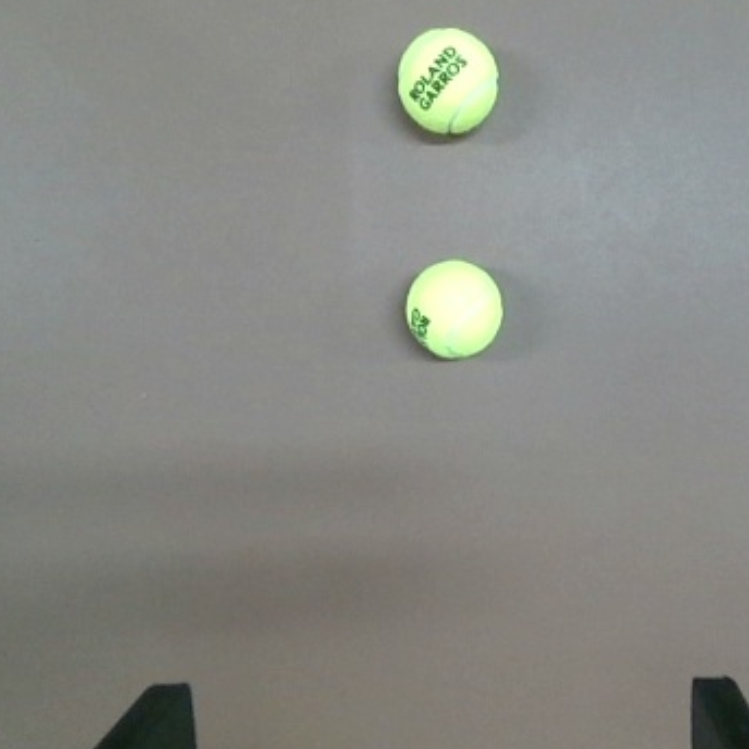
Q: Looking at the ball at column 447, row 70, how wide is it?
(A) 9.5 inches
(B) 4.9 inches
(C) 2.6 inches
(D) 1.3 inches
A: (C) 2.6 inches
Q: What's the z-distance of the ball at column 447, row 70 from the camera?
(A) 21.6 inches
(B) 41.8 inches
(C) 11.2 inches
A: (A) 21.6 inches
